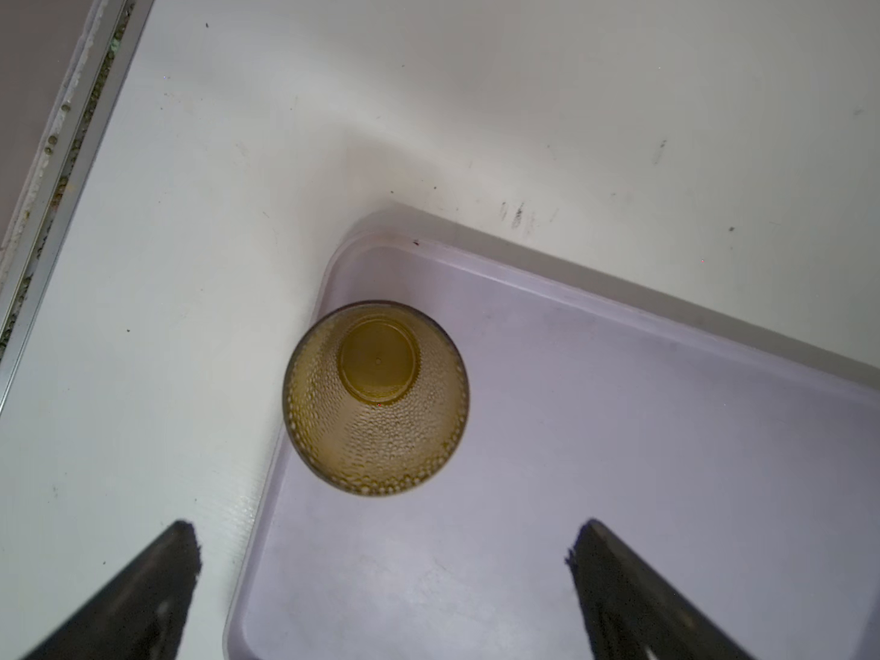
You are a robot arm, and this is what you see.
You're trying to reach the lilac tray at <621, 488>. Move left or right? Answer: Right.
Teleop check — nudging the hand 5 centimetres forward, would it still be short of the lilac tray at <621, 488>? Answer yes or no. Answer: Yes.
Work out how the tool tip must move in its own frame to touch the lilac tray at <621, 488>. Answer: Right: 14.4 centimetres, down: 11.2 centimetres and forward: 10.9 centimetres.
